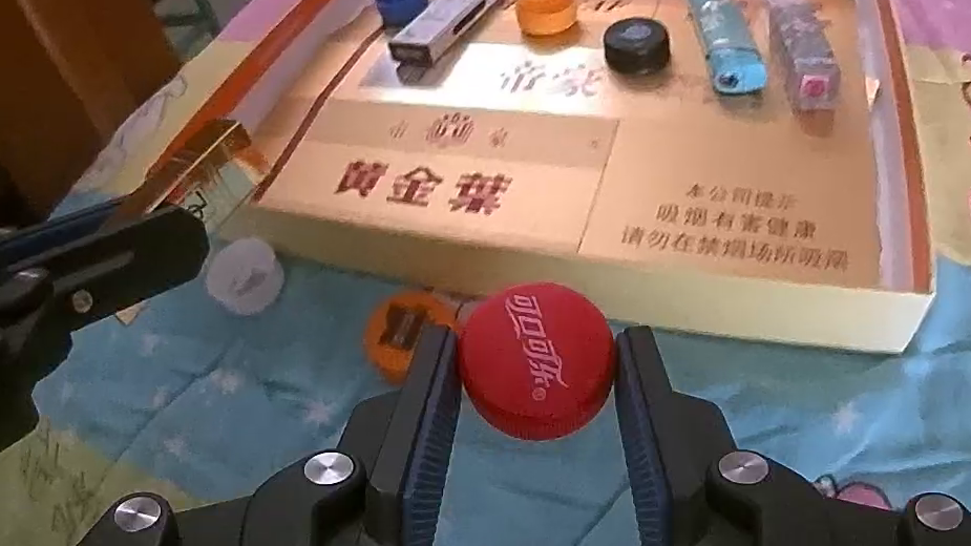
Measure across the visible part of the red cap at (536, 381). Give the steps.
Physical span ≈ 3.0 cm
Opposite edges: (536, 284), (536, 439)
Span in pixels = 439 − 284 = 155 px
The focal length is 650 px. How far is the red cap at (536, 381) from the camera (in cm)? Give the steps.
Distance from the camera = focal length × physical span / span in pixels = 650 × 3.0 / 155 = 12.6 cm
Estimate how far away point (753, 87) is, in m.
0.256
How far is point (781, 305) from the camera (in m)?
0.167
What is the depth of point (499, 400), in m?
0.111
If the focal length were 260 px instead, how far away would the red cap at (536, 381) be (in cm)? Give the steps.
Distance from the camera = focal length × physical span / span in pixels = 260 × 3.0 / 155 = 5.0 cm
